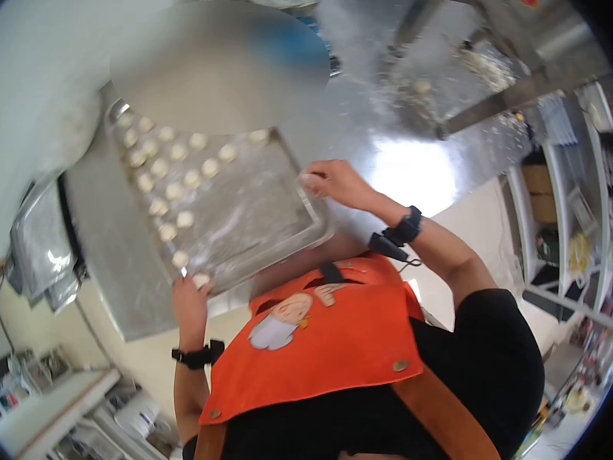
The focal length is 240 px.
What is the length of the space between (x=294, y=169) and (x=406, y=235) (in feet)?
0.884

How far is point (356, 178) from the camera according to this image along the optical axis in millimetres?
350

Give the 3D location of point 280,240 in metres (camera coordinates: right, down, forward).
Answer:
(-0.055, 0.022, 0.504)

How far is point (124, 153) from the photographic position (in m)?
0.441

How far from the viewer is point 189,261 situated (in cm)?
48.7

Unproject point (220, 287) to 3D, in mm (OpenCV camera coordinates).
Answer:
(-195, 133, 503)

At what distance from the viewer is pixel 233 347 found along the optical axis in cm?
30.2

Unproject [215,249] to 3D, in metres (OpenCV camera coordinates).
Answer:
(-0.200, 0.044, 0.493)

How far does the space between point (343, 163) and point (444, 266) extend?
0.768 ft

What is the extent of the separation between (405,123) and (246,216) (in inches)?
17.20

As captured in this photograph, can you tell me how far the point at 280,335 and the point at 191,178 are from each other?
37.7 cm

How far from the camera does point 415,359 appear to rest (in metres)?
0.167

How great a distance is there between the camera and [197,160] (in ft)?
1.517

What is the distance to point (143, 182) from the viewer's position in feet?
1.520

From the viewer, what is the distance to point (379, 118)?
495mm

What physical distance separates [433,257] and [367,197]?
0.481 feet

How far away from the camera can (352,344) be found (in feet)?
0.689
